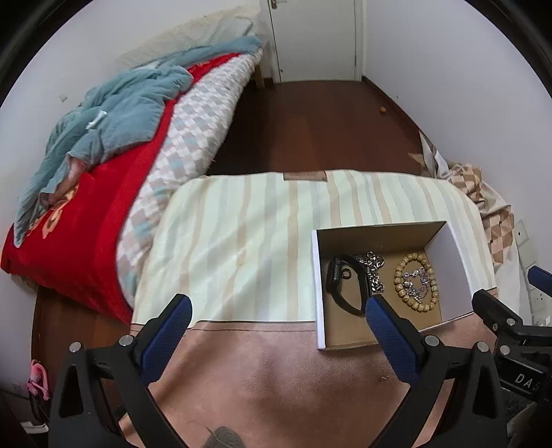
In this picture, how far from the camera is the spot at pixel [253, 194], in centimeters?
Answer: 34.3 cm from the camera.
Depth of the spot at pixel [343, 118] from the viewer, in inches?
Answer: Its depth is about 49.6 in.
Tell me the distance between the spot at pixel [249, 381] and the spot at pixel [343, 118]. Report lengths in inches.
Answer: Just about 59.7 in.
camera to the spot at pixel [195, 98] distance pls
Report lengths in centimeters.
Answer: The spot at pixel [195, 98] sits about 58.1 cm away.
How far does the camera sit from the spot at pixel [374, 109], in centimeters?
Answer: Depth: 132.5 cm.
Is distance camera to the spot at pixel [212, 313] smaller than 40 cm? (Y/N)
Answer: Y.
